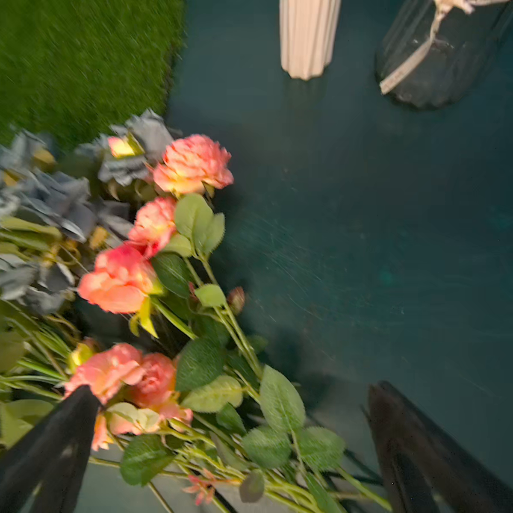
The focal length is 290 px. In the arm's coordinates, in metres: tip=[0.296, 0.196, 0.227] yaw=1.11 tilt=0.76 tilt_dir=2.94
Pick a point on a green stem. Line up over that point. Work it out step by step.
Green stem: pixel (355, 483)
Spot straight below the gripper: (275, 355)
Gap right in the picture ≈ 0.068 m
Gap up in the picture ≈ -0.101 m
Picture right, in the arm's axes = (cos(yaw), sin(yaw)) = (cos(1.11), sin(1.11)) = (0.445, 0.896)
Picture up, in the arm's axes = (-sin(yaw), cos(yaw)) = (-0.896, 0.445)
Move = gap right · picture right + gap up · picture up = 0.068 · (0.445, 0.896) + (-0.101) · (-0.896, 0.445) = (0.121, 0.016) m
Target = tip + move = (0.296, 0.196) + (0.121, 0.016) = (0.417, 0.212) m
Length of the move = √(0.121² + 0.016²) = 0.122 m
Already lined up (within 0.02 m)? 0.122 ≥ 0.02, so no
